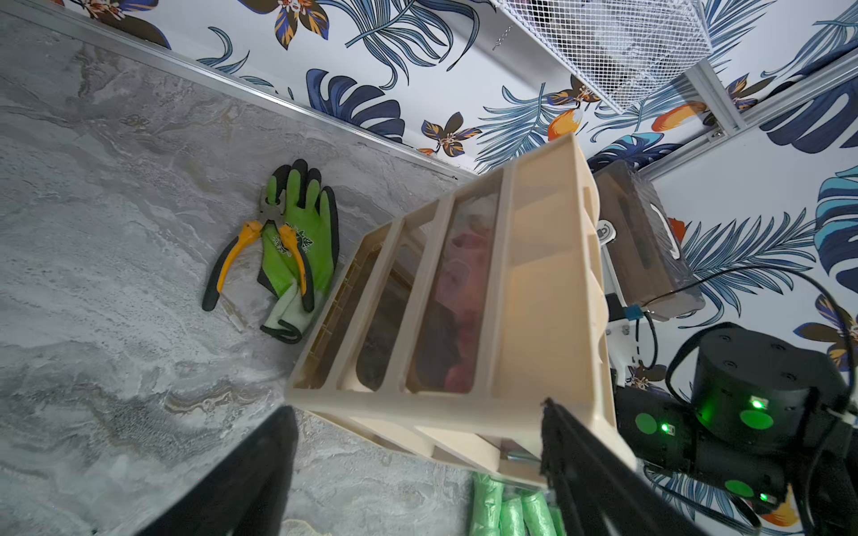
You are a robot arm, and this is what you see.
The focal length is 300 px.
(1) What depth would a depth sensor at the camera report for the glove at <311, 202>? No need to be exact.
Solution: 42 cm
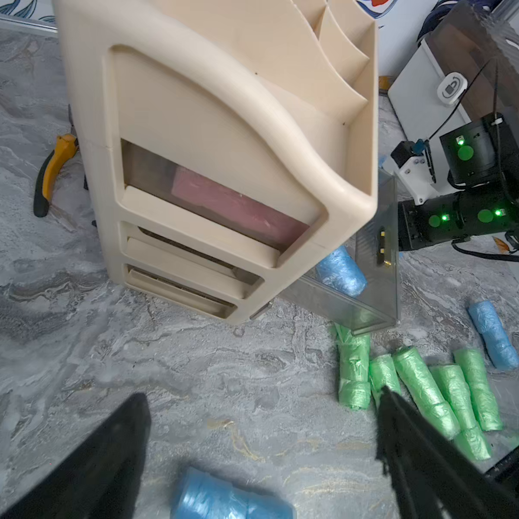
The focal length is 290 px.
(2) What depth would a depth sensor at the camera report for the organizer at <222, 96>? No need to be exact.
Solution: 11 cm
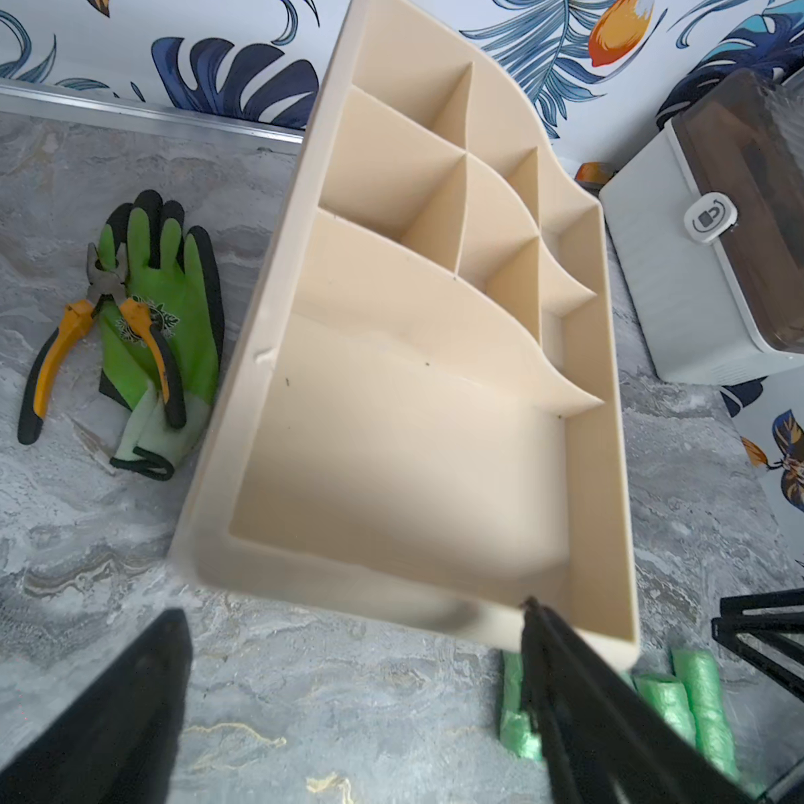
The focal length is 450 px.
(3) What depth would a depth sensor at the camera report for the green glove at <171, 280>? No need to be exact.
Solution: 39 cm
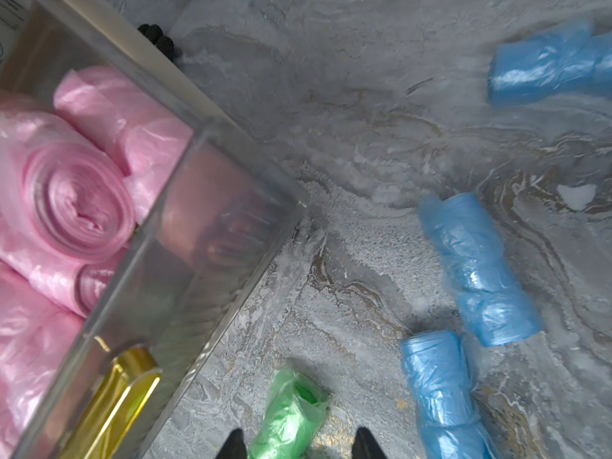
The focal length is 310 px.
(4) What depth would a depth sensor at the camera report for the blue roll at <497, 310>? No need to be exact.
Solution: 20 cm
